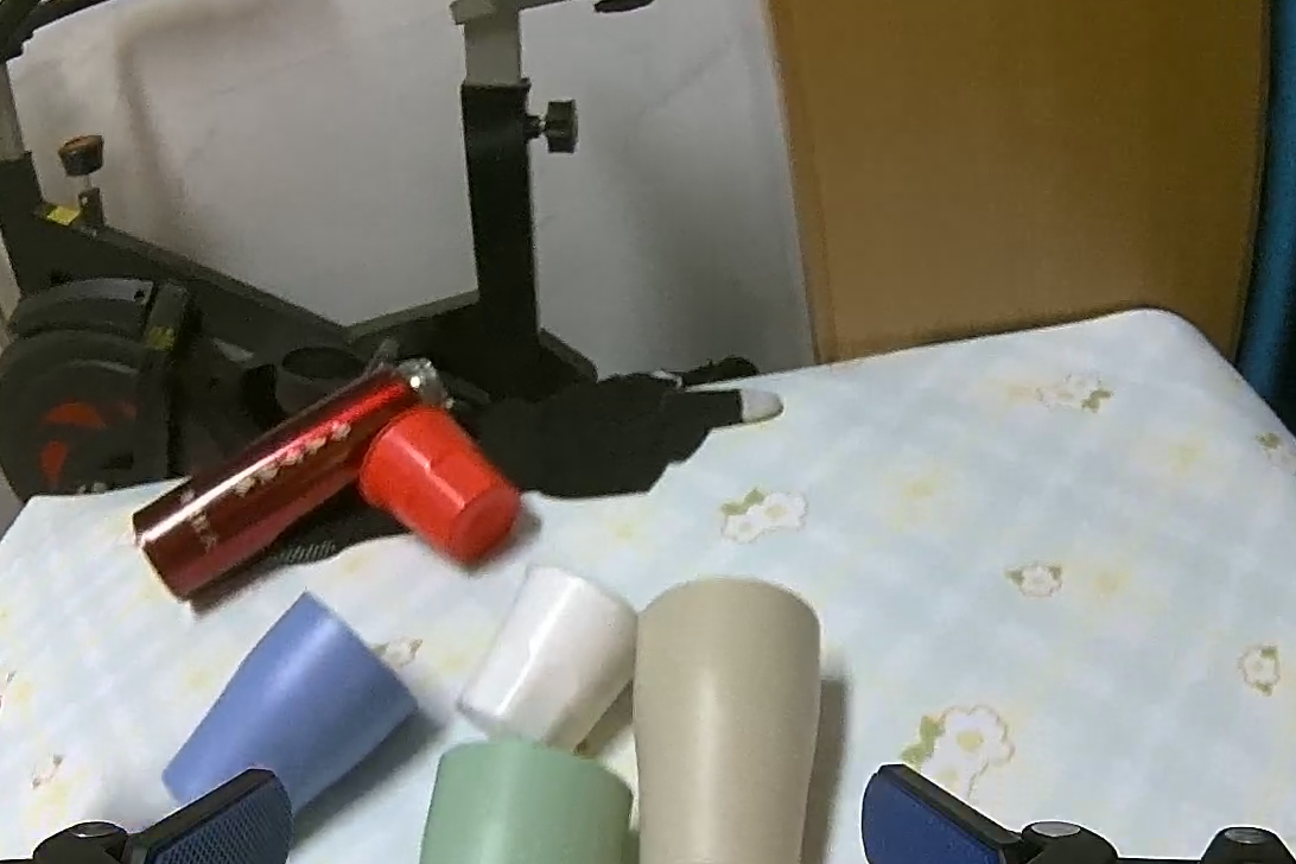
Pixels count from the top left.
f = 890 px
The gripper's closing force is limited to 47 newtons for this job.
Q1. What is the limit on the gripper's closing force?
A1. 47 newtons

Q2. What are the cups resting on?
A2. The cups are on a table covered with a pale flowery cloth.

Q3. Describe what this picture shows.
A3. Several coloured cups and a shiny red bottle lie on a table with a floral cover, with an exercise bike behind it.

Q4. I'd like to know the width of the red cup at pixel (x=440, y=486). [cm] Just the number.
A4. 5.7

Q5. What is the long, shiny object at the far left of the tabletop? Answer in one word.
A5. Bottle

